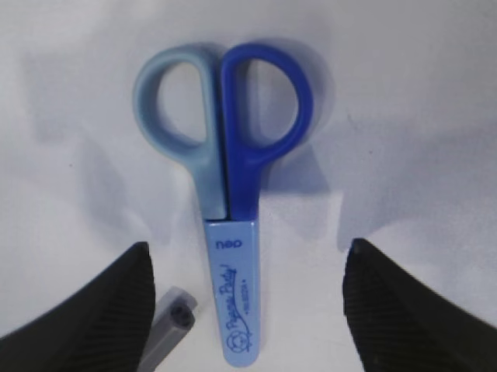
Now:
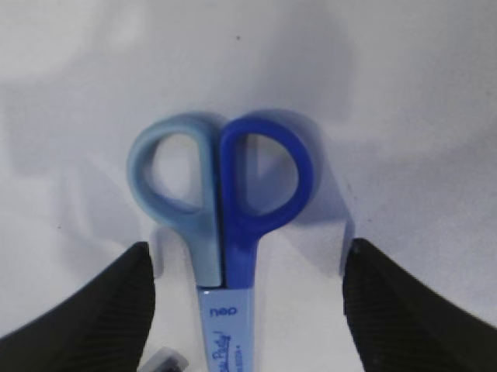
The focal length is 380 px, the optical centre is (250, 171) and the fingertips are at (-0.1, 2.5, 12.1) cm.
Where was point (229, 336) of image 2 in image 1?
[235, 270]
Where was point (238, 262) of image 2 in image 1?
[242, 194]
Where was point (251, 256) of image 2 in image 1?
[254, 187]
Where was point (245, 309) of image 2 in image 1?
[250, 242]
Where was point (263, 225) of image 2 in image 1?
[265, 155]
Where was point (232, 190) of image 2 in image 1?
[234, 119]
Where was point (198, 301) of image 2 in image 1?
[204, 235]
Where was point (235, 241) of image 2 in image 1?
[239, 172]
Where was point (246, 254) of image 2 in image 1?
[249, 186]
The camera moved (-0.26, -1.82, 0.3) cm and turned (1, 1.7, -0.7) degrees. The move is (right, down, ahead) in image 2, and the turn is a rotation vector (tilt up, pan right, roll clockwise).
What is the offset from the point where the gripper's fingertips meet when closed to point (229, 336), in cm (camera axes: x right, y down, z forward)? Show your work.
In image 1: (235, 270)
Lens distortion: small
With the camera's turn undone = (235, 270) rotated by (-1, -1.7, 0.7) degrees = (222, 277)
Shift in y = 277 − 336 = -59 px
Pixels from centre = 277 − 171 = 106 px
Depth = (focal length × move down − pixels from centre × move ahead) / shift = (380 × (-1.82) − 106 × 0.3) / (-59) = (-691.6 − 31.8) / (-59) = -723.4 / (-59) = 12.3 cm
Right of the camera = (x − centre x) × depth / focal length = (229 − 250) × 12.3 / 380 = -0.7 cm
Down from the camera = (y − centre y) × depth / focal length = (336 − 171) × 12.3 / 380 = 5.3 cm
Offset = (right, down, depth) − fingertips = (-0.7, 5.3, 12.3) − (-0.1, 2.5, 12.1) = (-0.6, 2.8, 0.2) cm
Between the fingers? no
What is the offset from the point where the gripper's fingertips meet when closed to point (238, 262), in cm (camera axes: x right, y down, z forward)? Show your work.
In image 1: (242, 194)
Lens distortion: small
With the camera's turn undone = (242, 194) rotated by (-1, -1.7, 0.7) degrees = (230, 201)
Shift in y = 201 − 262 = -61 px
Pixels from centre = 201 − 171 = 30 px
Depth = (focal length × move down − pixels from centre × move ahead) / shift = (380 × (-1.82) − 30 × 0.3) / (-61) = (-691.6 − 9) / (-61) = -700.6 / (-61) = 11.5 cm
Right of the camera = (x − centre x) × depth / focal length = (238 − 250) × 11.5 / 380 = -0.4 cm
Down from the camera = (y − centre y) × depth / focal length = (262 − 171) × 11.5 / 380 = 2.8 cm
Offset = (right, down, depth) − fingertips = (-0.4, 2.8, 11.5) − (-0.1, 2.5, 12.1) = (-0.3, 0.3, -0.6) cm
Between the fingers? yes
